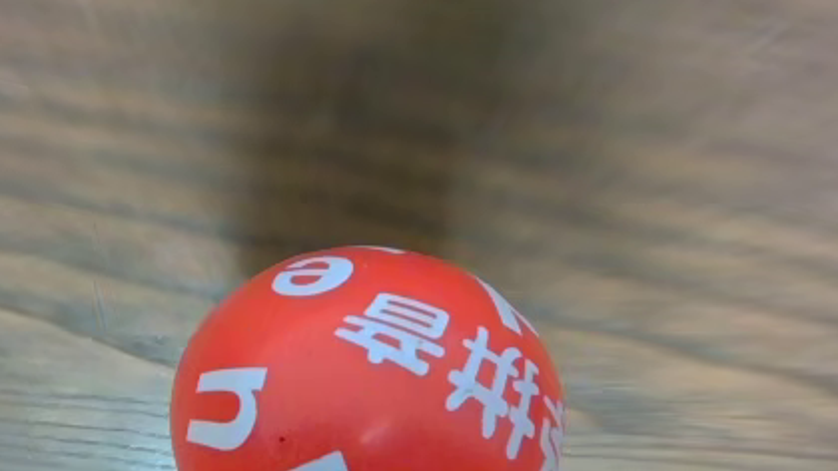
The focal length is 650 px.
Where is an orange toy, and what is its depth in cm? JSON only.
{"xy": [368, 408], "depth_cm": 6.5}
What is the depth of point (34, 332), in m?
0.154
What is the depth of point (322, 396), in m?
0.066
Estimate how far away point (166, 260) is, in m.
0.152
